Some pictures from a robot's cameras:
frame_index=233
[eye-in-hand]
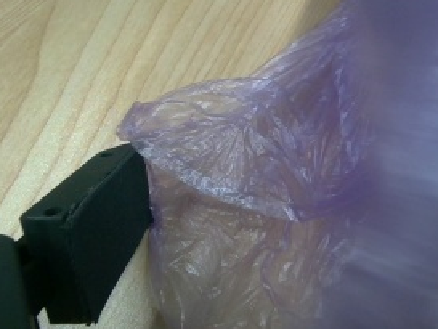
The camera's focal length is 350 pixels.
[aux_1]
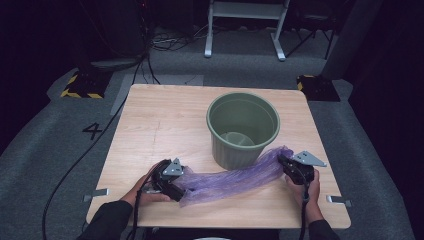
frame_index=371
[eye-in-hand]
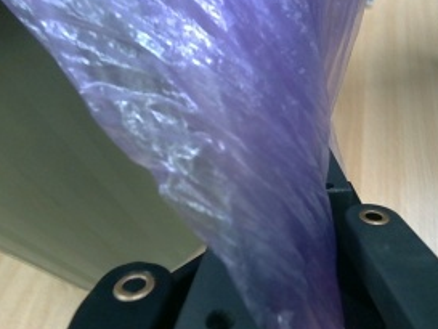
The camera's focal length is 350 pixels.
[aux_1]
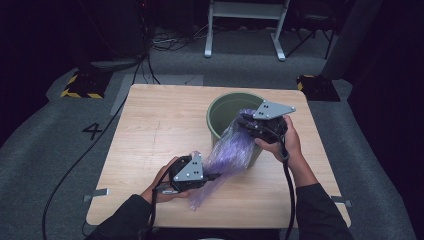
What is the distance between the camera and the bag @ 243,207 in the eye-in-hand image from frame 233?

8.9 cm

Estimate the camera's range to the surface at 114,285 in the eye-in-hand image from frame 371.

6.4 cm

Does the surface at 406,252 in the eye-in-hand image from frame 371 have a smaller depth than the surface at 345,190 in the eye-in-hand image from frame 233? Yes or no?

yes

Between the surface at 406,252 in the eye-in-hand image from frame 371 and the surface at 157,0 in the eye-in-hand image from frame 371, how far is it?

6.7 cm

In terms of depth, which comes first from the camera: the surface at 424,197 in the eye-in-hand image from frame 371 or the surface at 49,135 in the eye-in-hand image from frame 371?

the surface at 49,135 in the eye-in-hand image from frame 371

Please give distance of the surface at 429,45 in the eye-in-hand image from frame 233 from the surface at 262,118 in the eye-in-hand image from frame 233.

6.9 cm

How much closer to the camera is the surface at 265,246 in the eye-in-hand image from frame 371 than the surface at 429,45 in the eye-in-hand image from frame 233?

4.8 cm

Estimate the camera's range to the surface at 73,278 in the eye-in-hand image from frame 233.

6.6 cm

